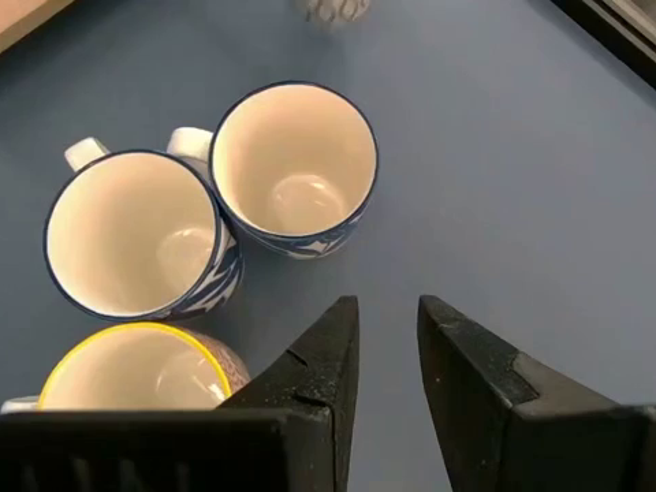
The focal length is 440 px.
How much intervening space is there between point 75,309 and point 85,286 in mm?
126

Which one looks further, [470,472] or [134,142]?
[134,142]

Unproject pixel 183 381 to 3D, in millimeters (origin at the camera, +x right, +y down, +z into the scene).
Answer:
(-97, 92, 306)

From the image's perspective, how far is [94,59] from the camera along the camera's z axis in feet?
1.240

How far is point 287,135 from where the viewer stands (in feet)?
0.886

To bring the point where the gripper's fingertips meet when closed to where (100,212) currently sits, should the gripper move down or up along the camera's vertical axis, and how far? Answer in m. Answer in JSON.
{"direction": "up", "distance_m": 0.037}

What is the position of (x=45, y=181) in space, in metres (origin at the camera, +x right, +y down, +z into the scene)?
(-0.218, -0.050, 0.358)

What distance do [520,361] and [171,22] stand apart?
411mm

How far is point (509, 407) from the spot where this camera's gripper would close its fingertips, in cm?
5.3

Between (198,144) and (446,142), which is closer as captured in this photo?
(198,144)

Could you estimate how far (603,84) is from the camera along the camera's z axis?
36.0cm

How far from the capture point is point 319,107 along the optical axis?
245mm

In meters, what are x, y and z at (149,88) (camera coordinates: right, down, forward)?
(-0.145, -0.129, 0.371)

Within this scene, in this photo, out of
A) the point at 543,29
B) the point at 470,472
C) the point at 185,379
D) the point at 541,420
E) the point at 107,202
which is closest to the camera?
the point at 541,420

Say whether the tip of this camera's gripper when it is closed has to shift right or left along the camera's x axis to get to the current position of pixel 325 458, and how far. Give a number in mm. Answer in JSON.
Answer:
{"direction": "left", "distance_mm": 19}

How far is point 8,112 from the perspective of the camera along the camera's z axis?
371 millimetres

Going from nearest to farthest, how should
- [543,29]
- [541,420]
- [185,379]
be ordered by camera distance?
[541,420], [185,379], [543,29]

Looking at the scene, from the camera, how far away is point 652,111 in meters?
0.353

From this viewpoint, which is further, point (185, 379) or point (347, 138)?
point (185, 379)

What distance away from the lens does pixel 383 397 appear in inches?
12.32

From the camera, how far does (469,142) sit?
0.352 metres

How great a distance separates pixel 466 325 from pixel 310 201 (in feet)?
0.818

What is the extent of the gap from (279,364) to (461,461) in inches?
1.41

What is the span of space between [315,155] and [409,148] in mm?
97

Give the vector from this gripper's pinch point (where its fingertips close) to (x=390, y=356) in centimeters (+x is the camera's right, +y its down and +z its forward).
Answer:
(2.7, 6.1, 21.1)

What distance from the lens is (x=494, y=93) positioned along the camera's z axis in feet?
1.183

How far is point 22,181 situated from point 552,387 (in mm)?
407
